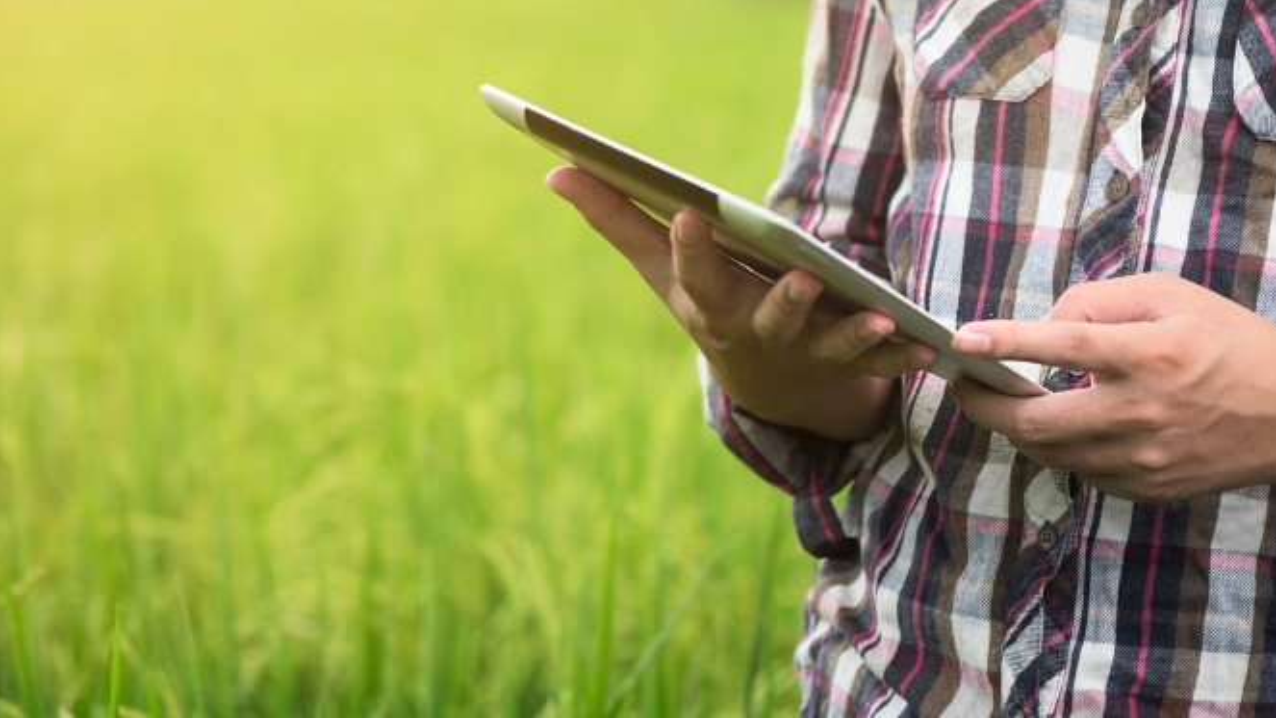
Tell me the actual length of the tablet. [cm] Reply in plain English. I'd put the tablet at 22.5 cm.
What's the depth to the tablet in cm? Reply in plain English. Roughly 70.5 cm.
